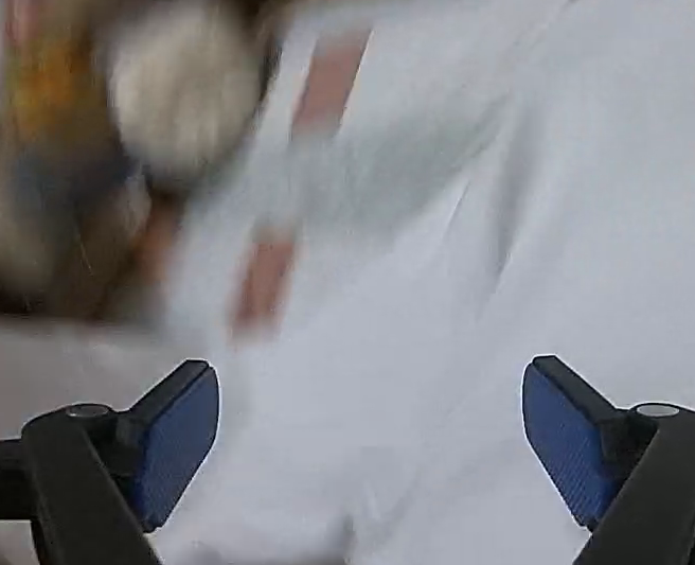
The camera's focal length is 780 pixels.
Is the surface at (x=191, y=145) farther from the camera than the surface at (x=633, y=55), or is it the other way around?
The surface at (x=191, y=145)
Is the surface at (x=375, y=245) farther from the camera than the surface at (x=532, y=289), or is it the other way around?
The surface at (x=375, y=245)
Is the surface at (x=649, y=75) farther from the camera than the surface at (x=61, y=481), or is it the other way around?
The surface at (x=649, y=75)
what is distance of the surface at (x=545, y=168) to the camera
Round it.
33cm
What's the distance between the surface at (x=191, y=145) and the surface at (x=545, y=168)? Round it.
30cm
